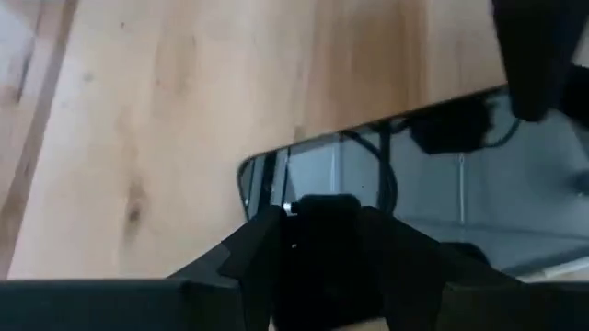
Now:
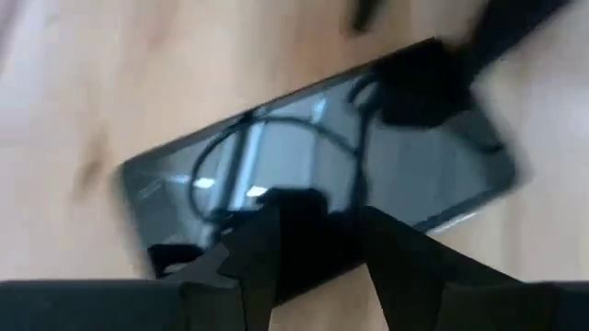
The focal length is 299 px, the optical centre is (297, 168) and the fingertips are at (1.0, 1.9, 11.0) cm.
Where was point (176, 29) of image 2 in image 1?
[197, 74]
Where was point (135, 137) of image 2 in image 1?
[172, 177]
